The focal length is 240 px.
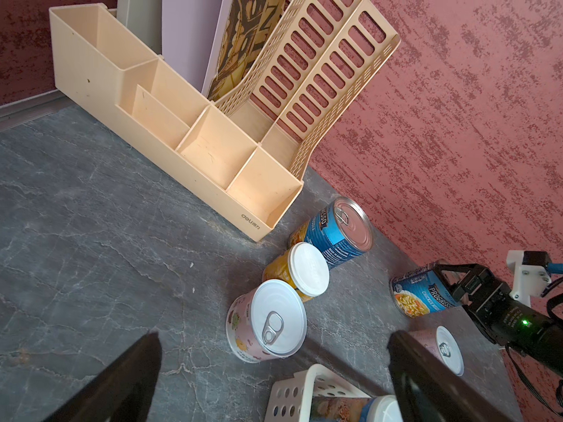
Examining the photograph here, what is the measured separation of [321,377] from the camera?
0.238 m

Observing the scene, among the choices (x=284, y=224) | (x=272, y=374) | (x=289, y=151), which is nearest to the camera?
(x=272, y=374)

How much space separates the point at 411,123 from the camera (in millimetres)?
498

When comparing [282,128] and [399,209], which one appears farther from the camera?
[399,209]

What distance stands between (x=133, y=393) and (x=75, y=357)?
0.181m

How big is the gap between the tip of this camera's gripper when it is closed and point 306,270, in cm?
20.9

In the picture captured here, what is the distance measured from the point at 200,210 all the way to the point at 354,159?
0.398 m

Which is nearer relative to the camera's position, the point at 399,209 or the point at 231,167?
the point at 231,167

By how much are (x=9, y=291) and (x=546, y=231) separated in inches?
35.41

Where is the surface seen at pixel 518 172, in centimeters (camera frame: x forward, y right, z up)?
(49.7, 48.1, 7.3)

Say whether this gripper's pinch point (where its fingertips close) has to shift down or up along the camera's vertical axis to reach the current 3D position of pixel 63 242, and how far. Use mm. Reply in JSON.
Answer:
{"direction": "up", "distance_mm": 21}

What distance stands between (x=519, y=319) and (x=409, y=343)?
405 mm

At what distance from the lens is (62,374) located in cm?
18.7

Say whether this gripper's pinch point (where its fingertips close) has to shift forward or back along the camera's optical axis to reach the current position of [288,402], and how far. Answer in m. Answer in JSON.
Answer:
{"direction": "forward", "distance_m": 0.144}

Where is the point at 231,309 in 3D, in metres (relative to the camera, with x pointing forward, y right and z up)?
(0.288, -0.061, -0.112)

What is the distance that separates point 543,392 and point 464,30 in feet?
2.878

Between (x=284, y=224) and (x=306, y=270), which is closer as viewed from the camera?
(x=306, y=270)

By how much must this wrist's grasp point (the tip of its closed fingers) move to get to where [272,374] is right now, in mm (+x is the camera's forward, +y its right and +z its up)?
(192, -9, -135)

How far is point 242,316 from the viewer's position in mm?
255

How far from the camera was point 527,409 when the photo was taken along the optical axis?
0.663m

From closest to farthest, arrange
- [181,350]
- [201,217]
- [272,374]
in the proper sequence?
1. [181,350]
2. [272,374]
3. [201,217]

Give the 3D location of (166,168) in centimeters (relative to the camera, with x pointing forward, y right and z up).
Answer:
(32.0, -15.8, 5.5)

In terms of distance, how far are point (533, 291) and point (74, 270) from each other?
2.073ft

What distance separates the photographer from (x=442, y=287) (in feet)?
1.469

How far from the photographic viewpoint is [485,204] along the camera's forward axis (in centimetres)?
55.6

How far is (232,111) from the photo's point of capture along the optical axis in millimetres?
475

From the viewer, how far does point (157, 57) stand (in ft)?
0.944
